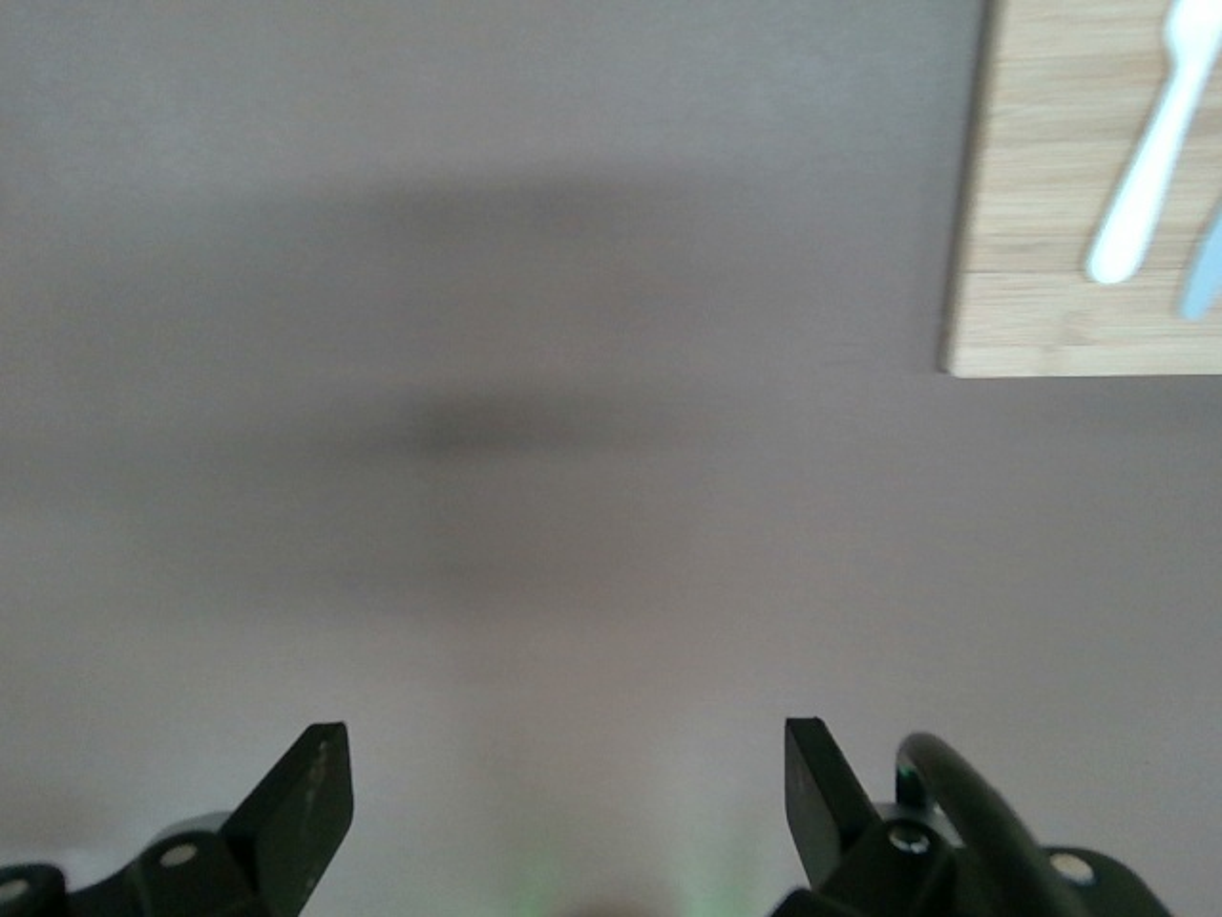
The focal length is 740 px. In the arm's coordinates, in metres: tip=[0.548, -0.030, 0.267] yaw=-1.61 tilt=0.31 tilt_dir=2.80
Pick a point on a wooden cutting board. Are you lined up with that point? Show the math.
Wooden cutting board: pixel (1075, 71)
Going straight down, the gripper lands at: (637, 374)
Gap right in the picture ~ 0.195 m
Gap up in the picture ~ 0.148 m
Picture right, in the arm's axes = (cos(yaw), sin(yaw)) = (cos(-1.61), sin(-1.61)) = (-0.039, -0.999)
Picture up, in the arm's axes = (-sin(yaw), cos(yaw)) = (0.999, -0.039)
Move = gap right * picture right + gap up * picture up = 0.195 * (-0.039, -0.999) + 0.148 * (0.999, -0.039) = (0.140, -0.201) m
Target = tip + move = (0.548, -0.030) + (0.140, -0.201) = (0.688, -0.231) m
Length of the move = sqrt(0.140**2 + (-0.201)**2) = 0.245 m
Lined up (within 0.02 m)? 0.245 >= 0.02, so no
